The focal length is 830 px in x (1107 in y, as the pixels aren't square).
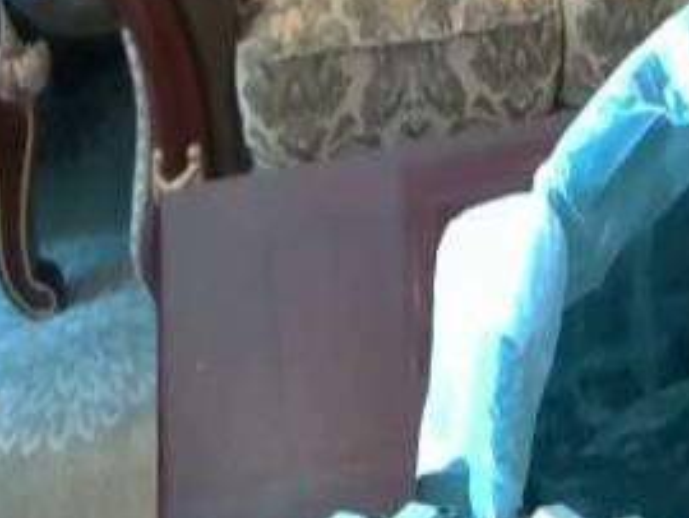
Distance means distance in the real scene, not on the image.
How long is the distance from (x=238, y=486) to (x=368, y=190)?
319mm

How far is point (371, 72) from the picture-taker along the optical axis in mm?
1260

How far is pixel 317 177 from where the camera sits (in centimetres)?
89.8

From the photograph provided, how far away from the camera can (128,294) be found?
5.014ft

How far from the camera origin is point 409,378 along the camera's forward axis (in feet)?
2.287

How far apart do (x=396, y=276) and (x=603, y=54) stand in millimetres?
678

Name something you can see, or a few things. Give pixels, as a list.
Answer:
- white bag (486, 340)

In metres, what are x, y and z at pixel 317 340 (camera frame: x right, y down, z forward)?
(-0.020, 0.053, 0.744)

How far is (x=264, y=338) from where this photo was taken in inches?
29.58

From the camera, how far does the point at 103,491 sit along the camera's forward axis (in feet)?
4.228

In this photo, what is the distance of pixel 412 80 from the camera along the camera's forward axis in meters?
1.268

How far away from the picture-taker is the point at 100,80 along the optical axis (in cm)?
135.0

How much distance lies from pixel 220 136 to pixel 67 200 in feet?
1.409

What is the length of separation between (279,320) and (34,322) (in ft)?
2.887

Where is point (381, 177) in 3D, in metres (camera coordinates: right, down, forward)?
(0.043, -0.066, 0.890)
